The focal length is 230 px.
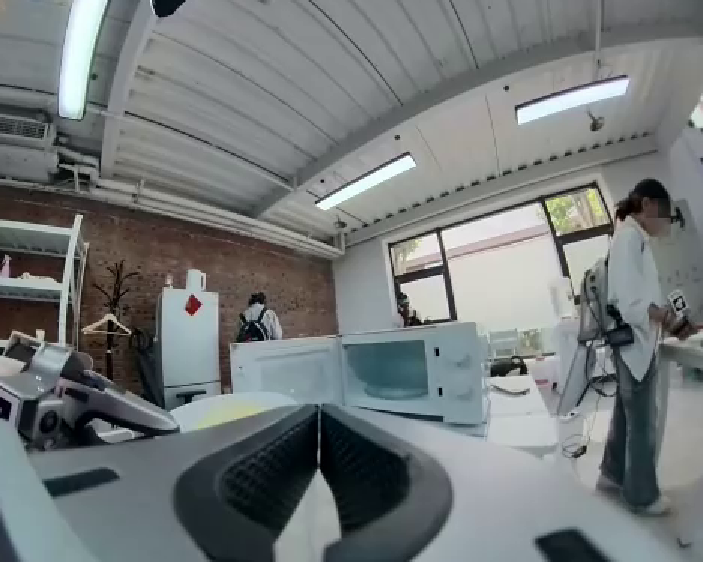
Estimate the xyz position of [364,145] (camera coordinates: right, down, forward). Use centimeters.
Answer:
(13.5, -118.0, 183.2)

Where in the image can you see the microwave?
(416,367)

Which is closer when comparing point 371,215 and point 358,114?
point 358,114

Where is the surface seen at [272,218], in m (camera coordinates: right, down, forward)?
(-1.145, -0.936, 3.155)

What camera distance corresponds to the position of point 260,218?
9.080ft

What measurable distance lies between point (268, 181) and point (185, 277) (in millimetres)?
1447

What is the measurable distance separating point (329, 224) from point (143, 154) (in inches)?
106.38

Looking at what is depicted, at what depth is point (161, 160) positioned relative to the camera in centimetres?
162.5

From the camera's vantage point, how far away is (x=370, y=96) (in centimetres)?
156.1

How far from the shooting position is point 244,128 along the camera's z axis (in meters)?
1.614

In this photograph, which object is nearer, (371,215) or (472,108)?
(472,108)

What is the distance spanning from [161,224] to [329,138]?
200.1 centimetres

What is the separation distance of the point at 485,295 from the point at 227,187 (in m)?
3.587

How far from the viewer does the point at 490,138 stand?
2.061 m

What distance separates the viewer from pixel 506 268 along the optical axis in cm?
283.1

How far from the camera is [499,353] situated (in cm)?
272.8

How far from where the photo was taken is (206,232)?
94.18 inches

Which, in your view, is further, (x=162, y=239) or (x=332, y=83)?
(x=162, y=239)
